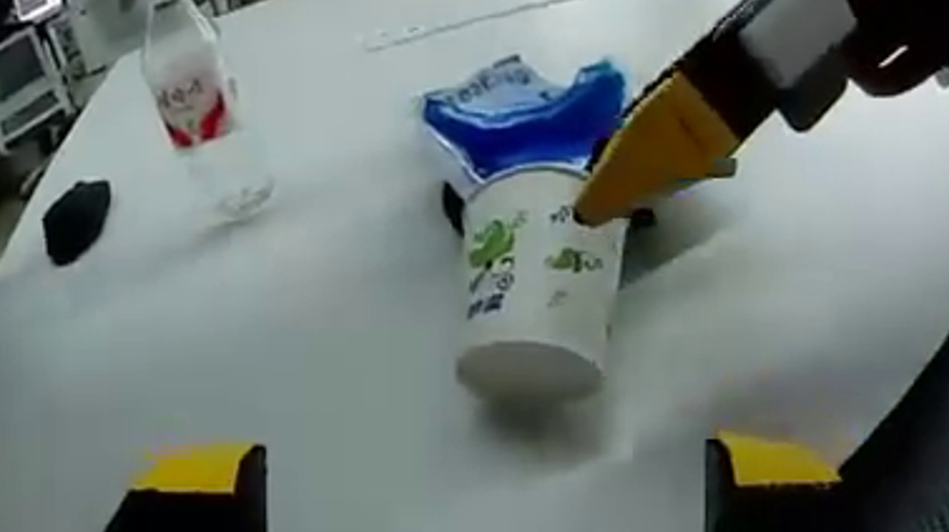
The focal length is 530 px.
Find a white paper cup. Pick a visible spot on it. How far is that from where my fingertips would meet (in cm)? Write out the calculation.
Where the fingertips would meet: pixel (477, 419), depth ≈ 12.4 cm
White paper cup: pixel (541, 269), depth ≈ 18.3 cm
Forward = object depth - fingertip depth = 18.3 - 12.4 = 5.9 cm
Right of the fingertips ≈ 2.1 cm
Down from the fingertips ≈ -3.2 cm
Distance = √(forward² + right² + down²) = √(5.9² + 2.1² + (-3.2)²) = 7.0 cm
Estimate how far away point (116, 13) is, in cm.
197.0
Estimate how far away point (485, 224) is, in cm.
20.9
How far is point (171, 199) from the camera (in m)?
0.377
